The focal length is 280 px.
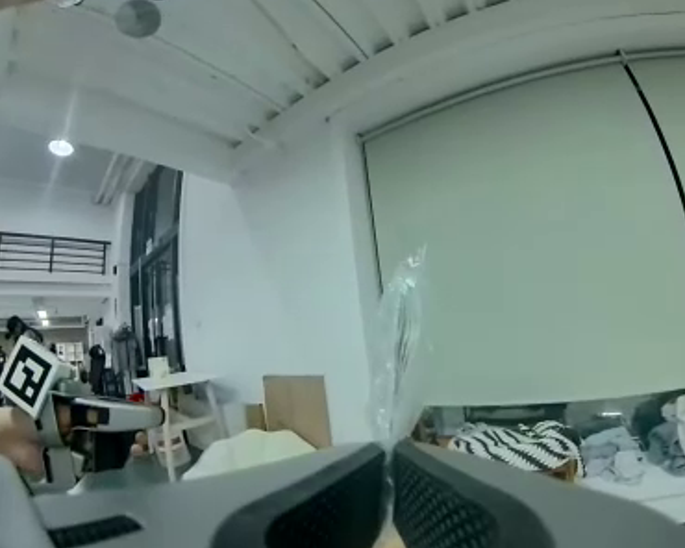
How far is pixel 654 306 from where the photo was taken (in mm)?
816

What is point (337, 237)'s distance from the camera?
1.746 meters

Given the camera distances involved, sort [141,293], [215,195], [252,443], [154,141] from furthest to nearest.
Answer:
[141,293] → [215,195] → [154,141] → [252,443]

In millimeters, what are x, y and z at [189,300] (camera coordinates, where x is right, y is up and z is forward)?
(-1679, -260, 2972)

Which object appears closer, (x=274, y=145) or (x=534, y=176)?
(x=534, y=176)

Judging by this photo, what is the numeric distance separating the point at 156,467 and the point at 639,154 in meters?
3.924

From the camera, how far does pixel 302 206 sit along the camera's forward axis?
1977 millimetres

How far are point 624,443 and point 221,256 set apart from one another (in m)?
3.253

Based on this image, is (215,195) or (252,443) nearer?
(252,443)

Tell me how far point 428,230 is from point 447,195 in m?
0.233

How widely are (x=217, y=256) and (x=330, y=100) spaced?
1.692 meters

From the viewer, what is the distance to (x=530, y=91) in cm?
127.4

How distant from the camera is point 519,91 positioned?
1.313m

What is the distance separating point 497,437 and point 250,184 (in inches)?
99.49

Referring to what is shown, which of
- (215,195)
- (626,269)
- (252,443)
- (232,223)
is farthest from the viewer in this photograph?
(215,195)

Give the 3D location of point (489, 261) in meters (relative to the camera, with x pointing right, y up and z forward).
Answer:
(0.768, 0.078, 1.349)

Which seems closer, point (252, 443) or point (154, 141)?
point (252, 443)

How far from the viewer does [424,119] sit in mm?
1674

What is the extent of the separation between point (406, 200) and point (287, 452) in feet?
5.853

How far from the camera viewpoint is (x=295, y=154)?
6.883 feet

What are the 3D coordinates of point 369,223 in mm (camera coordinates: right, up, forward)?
(170, 335, 1834)

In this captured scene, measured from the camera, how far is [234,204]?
8.364 ft

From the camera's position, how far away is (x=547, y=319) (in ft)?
3.727
